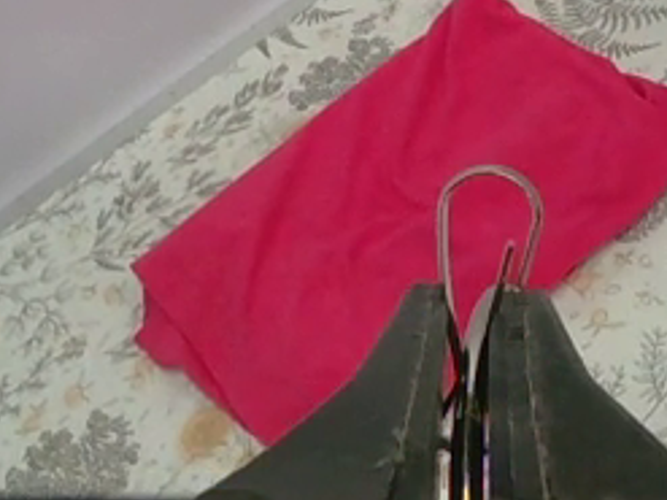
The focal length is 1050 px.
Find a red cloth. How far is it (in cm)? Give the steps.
Pixel: (274, 293)
Endpoints: (212, 393), (597, 58)
Size in pixels = sqrt((597 - 212)^2 + (393 - 58)^2) = 510 px
Actual size ≈ 30.2 cm
Distance from the camera = focal length * actual size / size in pixels = 1050 * 30.2 / 510 = 62.2 cm
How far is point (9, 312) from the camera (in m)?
0.681
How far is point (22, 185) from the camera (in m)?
0.745
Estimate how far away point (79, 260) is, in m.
0.691
